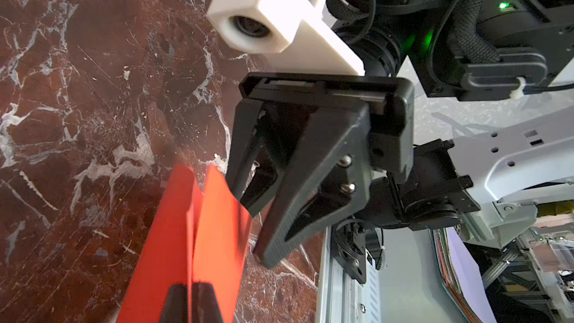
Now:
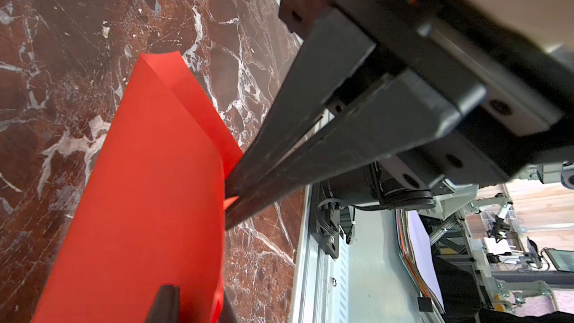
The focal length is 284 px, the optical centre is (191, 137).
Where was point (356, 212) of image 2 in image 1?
[384, 236]
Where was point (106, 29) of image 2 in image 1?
[127, 73]
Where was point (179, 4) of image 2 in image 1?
[191, 46]
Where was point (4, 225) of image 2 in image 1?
[43, 238]
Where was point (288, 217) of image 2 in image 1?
[308, 241]
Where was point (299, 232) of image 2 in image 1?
[320, 255]
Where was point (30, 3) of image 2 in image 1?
[66, 57]
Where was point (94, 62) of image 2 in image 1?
[116, 100]
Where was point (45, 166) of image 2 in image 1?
[76, 188]
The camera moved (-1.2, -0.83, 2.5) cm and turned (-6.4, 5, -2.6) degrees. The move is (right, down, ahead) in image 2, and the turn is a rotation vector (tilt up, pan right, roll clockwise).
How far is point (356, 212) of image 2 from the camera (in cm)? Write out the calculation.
Same point in image 1: (384, 236)
Lens distortion: small, but non-square pixels can throw off triangulation
Depth by eye ≈ 52.0 cm
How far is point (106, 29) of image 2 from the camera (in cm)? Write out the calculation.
Same point in image 1: (127, 73)
Lens distortion: small, but non-square pixels can throw off triangulation
Depth by eye ≈ 22.7 cm
